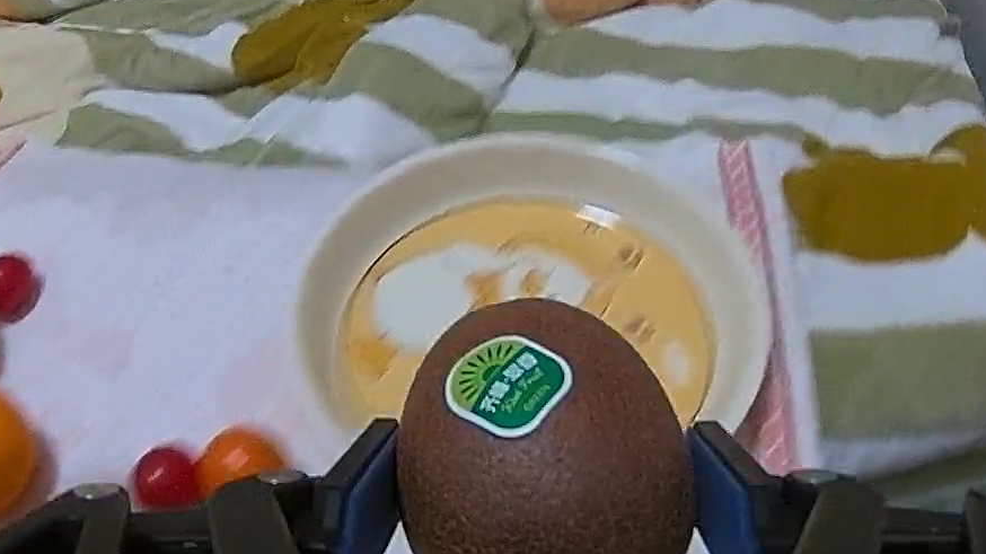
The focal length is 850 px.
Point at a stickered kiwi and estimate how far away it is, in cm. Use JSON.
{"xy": [546, 459], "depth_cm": 11.5}
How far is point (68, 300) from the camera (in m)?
0.38
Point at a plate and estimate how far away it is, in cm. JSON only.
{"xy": [352, 267], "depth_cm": 37.9}
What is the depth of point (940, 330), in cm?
50.7
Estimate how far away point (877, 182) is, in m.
0.59
